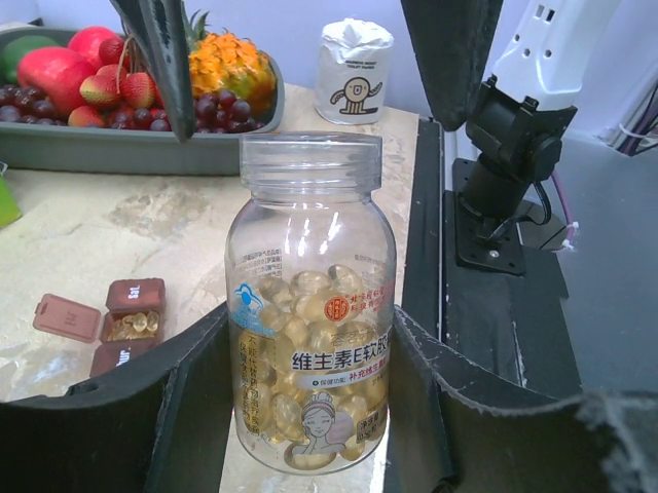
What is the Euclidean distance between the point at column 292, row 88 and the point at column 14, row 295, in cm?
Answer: ~48.4 cm
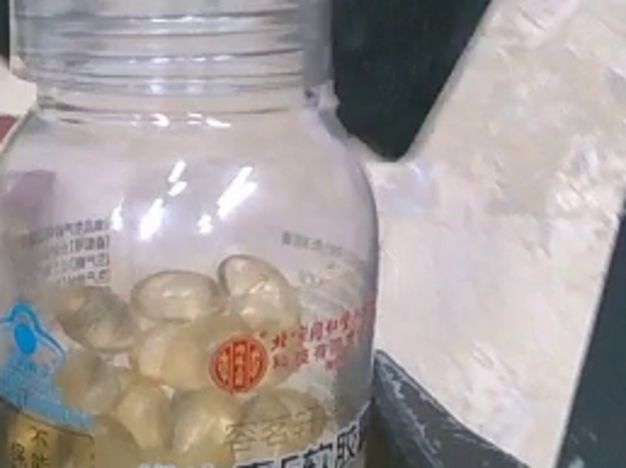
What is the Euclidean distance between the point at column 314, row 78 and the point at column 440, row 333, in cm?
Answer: ~23.0 cm
